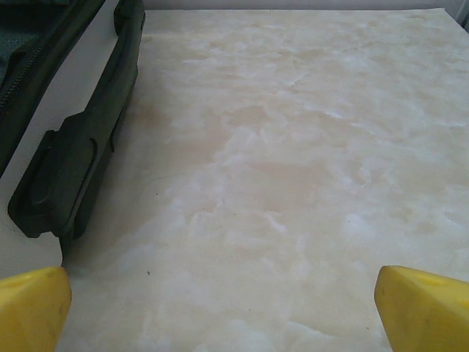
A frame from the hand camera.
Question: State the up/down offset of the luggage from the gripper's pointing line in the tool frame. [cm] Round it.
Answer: 6 centimetres up

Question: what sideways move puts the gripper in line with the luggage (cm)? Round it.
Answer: 8 centimetres to the left

